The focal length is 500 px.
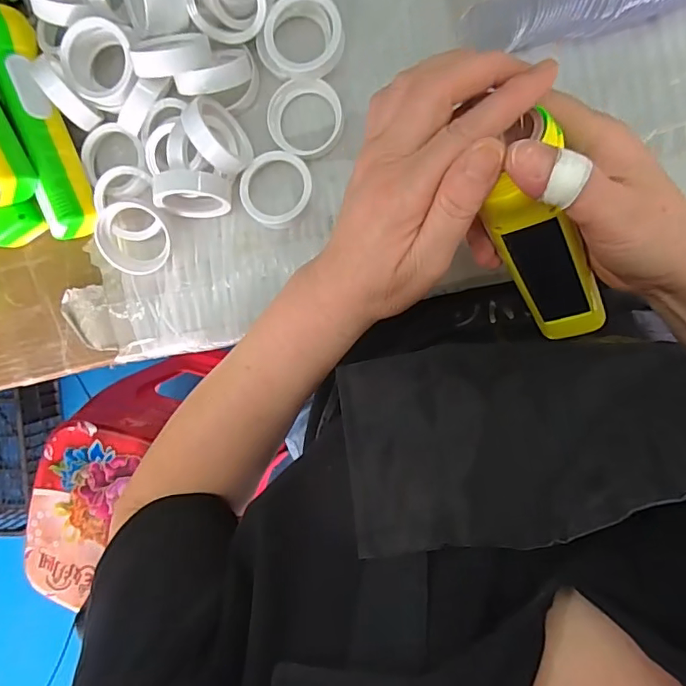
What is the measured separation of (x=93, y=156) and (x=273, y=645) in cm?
35.5

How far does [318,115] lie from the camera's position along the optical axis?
0.36m

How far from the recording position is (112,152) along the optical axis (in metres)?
0.38

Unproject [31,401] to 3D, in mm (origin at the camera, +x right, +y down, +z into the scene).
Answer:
(-717, 135, 1157)

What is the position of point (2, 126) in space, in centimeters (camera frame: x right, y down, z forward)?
(-22.8, -14.5, 33.5)

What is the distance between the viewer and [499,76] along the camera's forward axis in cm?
22.1

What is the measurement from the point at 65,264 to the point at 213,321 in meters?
0.13

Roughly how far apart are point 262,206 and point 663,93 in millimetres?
276

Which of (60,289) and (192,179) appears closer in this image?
(192,179)

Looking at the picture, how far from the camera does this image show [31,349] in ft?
1.37

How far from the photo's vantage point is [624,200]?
0.22m

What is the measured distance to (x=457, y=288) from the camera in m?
0.37

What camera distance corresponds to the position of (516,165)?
209mm

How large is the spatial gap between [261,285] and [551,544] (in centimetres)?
26.4

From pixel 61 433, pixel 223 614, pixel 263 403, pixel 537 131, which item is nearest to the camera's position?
pixel 223 614

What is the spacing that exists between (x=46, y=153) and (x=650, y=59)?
1.333ft

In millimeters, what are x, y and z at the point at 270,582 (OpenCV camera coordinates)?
(-29, 96, 200)

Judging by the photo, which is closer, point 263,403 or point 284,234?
point 263,403

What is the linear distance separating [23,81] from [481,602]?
0.41 metres

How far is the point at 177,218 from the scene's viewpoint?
0.38 metres

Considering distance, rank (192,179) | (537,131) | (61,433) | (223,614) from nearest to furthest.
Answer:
(223,614), (537,131), (192,179), (61,433)

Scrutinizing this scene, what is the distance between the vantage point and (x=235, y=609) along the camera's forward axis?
0.19m

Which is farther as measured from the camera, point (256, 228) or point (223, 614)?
point (256, 228)
